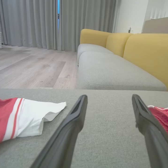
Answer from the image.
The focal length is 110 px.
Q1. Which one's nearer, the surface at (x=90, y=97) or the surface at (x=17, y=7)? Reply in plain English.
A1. the surface at (x=90, y=97)

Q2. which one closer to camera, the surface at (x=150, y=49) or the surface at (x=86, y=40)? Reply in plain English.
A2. the surface at (x=150, y=49)

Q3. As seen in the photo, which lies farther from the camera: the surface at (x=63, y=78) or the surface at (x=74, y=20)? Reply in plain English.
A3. The surface at (x=74, y=20) is further away.

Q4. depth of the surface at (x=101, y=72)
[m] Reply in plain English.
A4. Close to 0.70 m.

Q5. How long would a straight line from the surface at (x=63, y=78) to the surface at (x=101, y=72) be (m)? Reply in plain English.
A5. Somewhere around 0.92 m.

